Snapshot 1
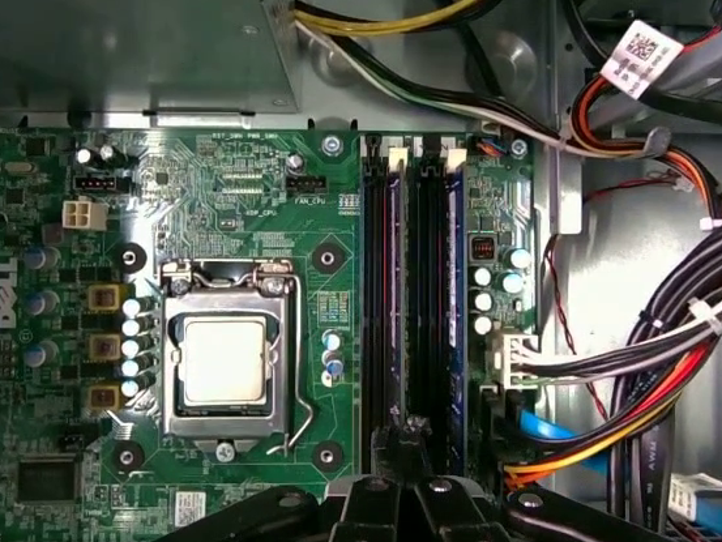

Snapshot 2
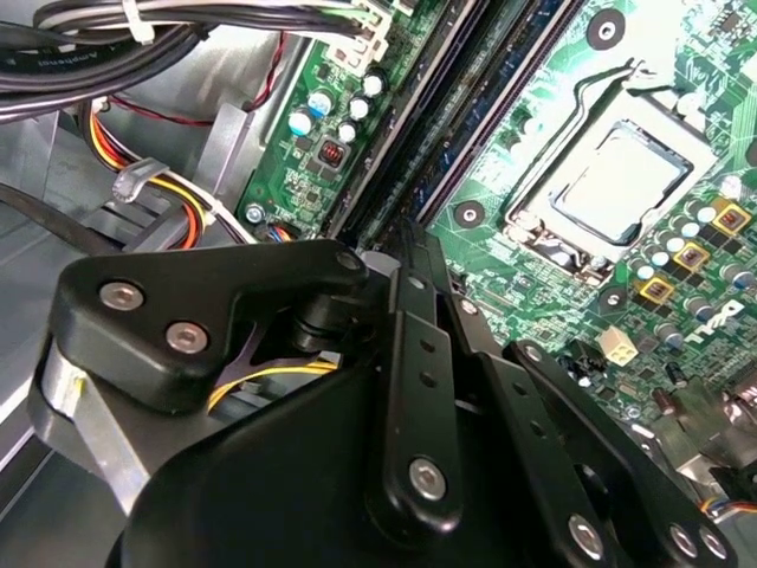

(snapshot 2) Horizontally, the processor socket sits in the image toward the right.
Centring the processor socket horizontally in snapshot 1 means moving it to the right.
